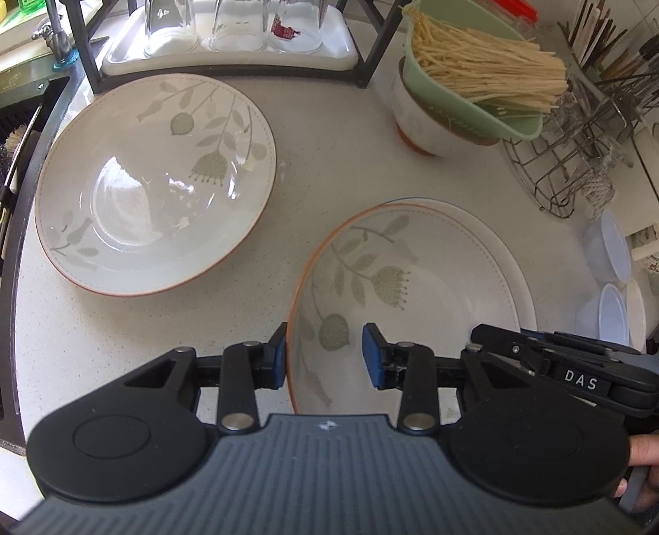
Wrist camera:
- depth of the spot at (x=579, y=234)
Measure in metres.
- 0.351 metres
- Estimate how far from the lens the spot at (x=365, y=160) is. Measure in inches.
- 10.5 inches
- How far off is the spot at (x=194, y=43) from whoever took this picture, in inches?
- 10.0 inches
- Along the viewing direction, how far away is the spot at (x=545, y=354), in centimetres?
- 15.1 centimetres
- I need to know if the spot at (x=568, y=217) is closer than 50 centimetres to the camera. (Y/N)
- Y
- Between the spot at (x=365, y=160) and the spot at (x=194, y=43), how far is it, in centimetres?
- 23.3 centimetres
